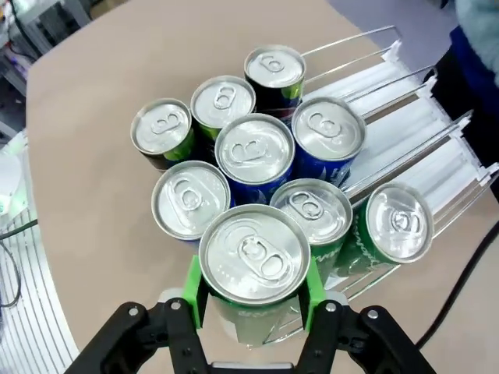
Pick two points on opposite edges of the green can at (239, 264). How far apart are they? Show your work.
True span ≈ 4.6 cm
Edges: (200, 242), (293, 295)
Span in the image = √((293 − 200)² + (295 − 242)²) = 107 px
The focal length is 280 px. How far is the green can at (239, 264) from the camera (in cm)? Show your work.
Depth = focal length × true span / span in the image = 280 × 4.6 / 107 = 12.0 cm
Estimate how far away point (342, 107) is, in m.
0.187
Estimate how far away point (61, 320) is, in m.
0.418
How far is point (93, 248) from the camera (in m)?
0.317
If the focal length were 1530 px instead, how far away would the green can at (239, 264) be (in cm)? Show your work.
Depth = focal length × true span / span in the image = 1530 × 4.6 / 107 = 65.8 cm
